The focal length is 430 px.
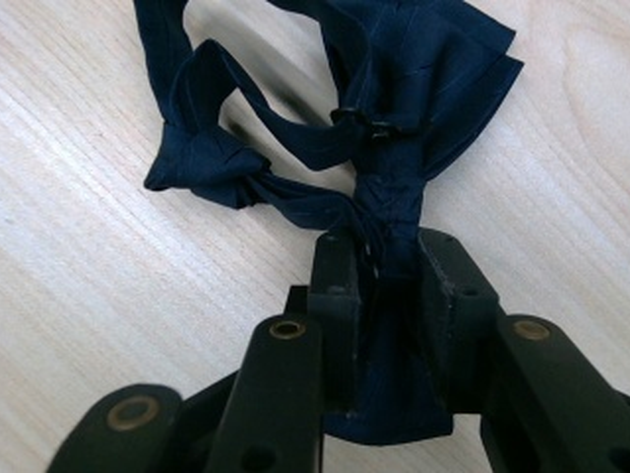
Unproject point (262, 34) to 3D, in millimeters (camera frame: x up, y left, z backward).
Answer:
(55, 14, -118)

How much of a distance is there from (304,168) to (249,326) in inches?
1.92

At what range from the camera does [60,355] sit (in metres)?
0.121

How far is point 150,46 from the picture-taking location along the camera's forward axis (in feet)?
0.296

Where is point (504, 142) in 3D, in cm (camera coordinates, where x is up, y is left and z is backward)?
(2.6, -5.3, -11.6)

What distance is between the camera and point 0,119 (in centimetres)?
12.1

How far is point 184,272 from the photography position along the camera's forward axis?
120mm

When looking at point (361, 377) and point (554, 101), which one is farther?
point (554, 101)

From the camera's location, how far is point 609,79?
4.50 inches

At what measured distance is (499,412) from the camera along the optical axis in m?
0.069

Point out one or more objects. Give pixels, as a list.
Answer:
- dark blue bow tie (363, 109)

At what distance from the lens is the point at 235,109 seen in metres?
0.108

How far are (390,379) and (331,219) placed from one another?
36 mm

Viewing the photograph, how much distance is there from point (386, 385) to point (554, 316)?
62 millimetres

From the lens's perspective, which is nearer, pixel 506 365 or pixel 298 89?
pixel 506 365

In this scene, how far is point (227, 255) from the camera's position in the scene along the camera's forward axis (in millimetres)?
119
